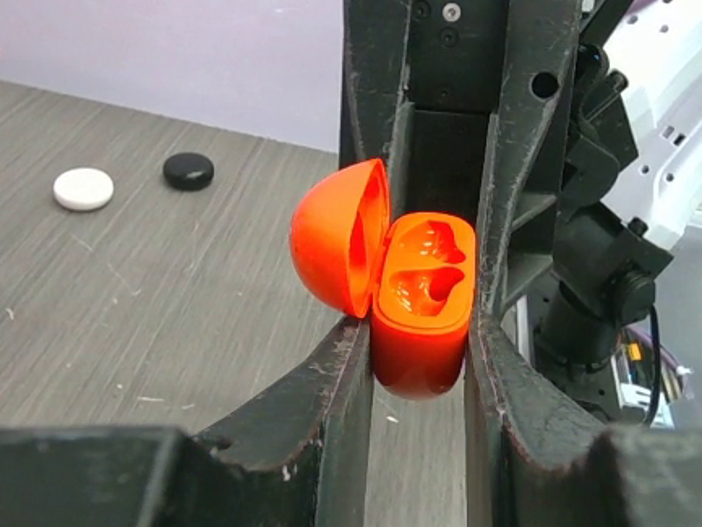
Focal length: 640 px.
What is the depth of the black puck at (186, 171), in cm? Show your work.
Physical span ~ 4.6 cm
Edges: (164, 171), (213, 171)
Span in pixels = 213 - 164 = 49 px
Depth = focal length * physical span / span in pixels = 640 * 4.6 / 49 = 60.1 cm
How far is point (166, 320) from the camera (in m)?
0.498
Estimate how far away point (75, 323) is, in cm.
47.7
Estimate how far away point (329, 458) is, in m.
0.079
